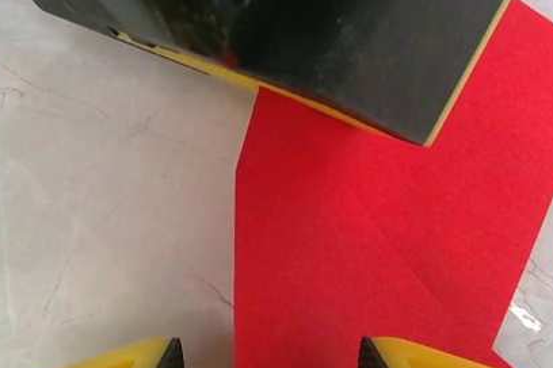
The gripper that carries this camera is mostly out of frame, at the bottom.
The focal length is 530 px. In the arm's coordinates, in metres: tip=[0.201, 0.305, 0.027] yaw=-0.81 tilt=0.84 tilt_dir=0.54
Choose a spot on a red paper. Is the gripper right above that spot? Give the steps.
Red paper: at (373, 236)
Where the gripper would land: (250, 364)
Error right in the picture ~ 0.029 m
Error up in the picture ~ 0.028 m
Picture right, in the arm's axes = (cos(yaw), sin(yaw)) = (cos(-0.81), sin(-0.81)) = (0.689, -0.724)
Picture up, in the arm's axes = (-sin(yaw), cos(yaw)) = (0.724, 0.689)
Move = error right * picture right + error up * picture up = 0.029 * (0.689, -0.724) + 0.028 * (0.724, 0.689) = (0.040, -0.002) m
New position = tip + move = (0.201, 0.305) + (0.040, -0.002) = (0.241, 0.303) m
Distance to move = sqrt(0.040**2 + (-0.002)**2) = 0.040 m
Lined up (within 0.02 m)? 0.040 >= 0.02, so no
